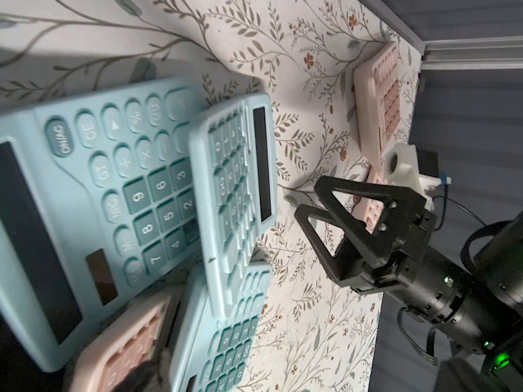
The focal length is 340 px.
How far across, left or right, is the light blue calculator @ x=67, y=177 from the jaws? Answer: To be in line with the light blue calculator @ x=67, y=177, the fingertips should slide 11.7 cm left.
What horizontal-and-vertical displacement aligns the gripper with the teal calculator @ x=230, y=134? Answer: The gripper is lined up with the teal calculator @ x=230, y=134 once it moves 4.2 cm left and 2.1 cm up.
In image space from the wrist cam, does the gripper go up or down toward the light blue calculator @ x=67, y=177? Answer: To aim directly at the light blue calculator @ x=67, y=177, the end effector must shift, in its own camera frame, up.
